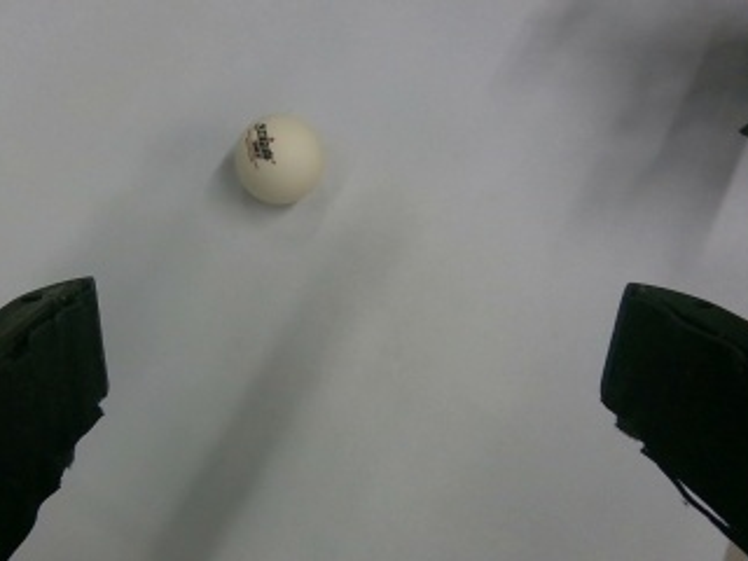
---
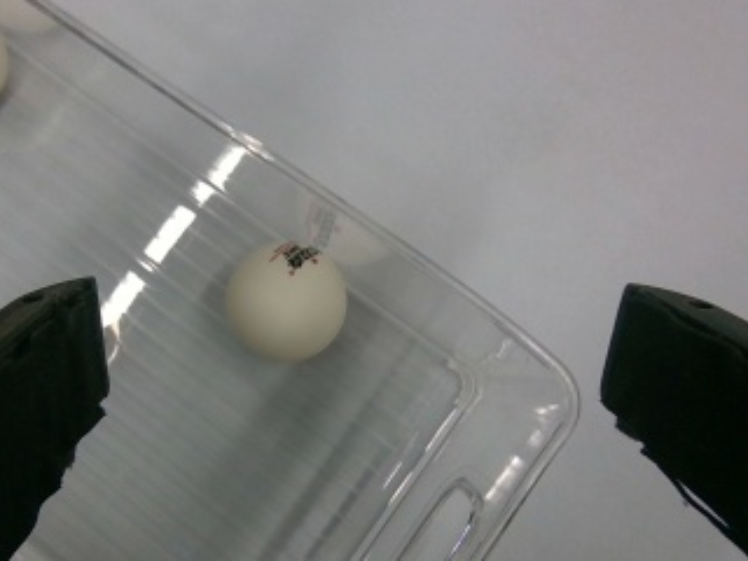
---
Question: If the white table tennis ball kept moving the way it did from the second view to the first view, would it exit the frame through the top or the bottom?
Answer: the top

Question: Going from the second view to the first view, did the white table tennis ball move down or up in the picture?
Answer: up

